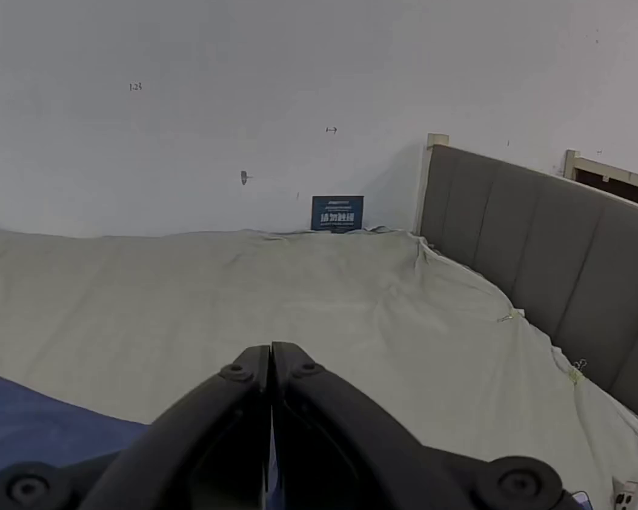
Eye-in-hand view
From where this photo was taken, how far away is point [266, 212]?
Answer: 1092 mm.
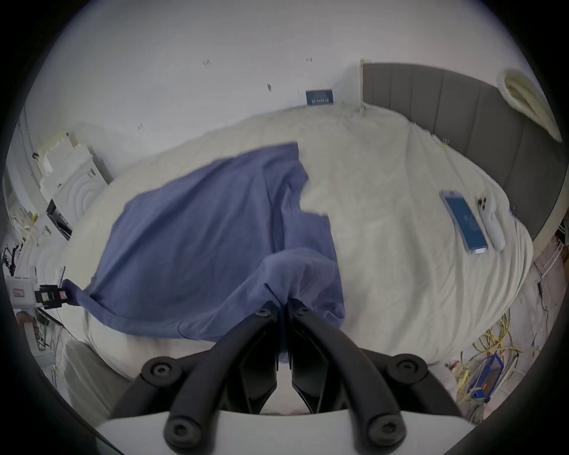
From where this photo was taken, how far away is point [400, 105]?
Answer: 490 mm.
